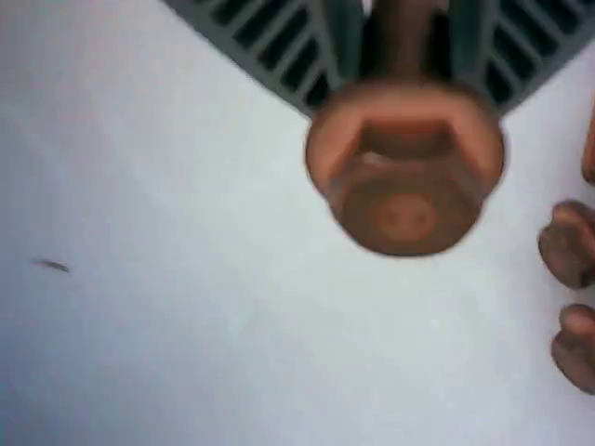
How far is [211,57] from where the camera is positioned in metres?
0.204

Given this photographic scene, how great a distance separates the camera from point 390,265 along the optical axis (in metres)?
0.238

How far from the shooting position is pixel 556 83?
0.653 ft

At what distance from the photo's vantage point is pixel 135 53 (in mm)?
204

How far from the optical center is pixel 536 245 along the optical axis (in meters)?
0.229

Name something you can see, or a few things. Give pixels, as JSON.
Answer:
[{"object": "copper-coloured hex-head metal bolt", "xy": [404, 181]}]

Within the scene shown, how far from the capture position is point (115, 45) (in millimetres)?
204

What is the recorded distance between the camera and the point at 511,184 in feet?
0.714
